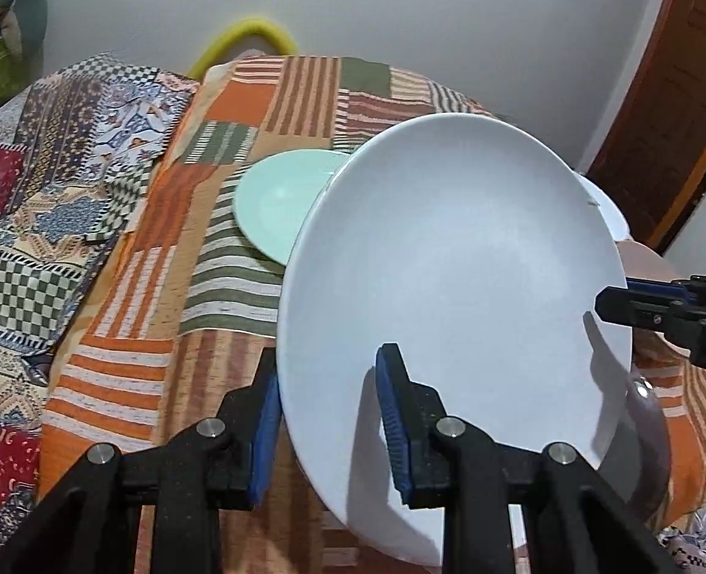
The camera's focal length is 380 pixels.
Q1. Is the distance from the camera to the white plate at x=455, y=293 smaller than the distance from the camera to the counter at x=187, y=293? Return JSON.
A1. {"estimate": true}

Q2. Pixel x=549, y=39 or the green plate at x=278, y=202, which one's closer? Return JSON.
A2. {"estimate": "green plate at x=278, y=202"}

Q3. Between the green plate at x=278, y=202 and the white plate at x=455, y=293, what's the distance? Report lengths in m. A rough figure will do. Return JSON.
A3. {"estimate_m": 0.26}

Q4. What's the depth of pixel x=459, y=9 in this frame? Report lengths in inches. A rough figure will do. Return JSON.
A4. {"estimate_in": 49}

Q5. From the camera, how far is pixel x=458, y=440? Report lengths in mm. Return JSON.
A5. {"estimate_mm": 75}

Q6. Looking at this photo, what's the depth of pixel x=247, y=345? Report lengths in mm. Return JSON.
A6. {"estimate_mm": 261}

